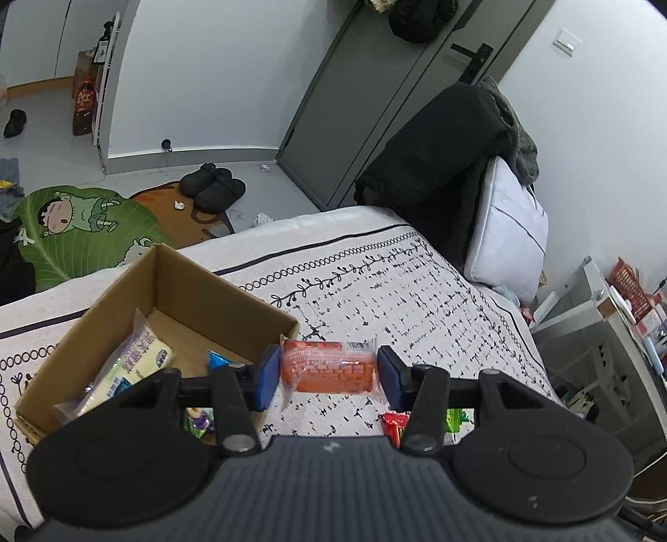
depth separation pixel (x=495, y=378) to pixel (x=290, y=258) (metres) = 0.350
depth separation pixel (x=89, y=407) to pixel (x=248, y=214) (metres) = 1.047
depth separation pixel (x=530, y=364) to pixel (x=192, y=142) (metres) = 0.654
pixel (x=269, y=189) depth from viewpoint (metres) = 1.406
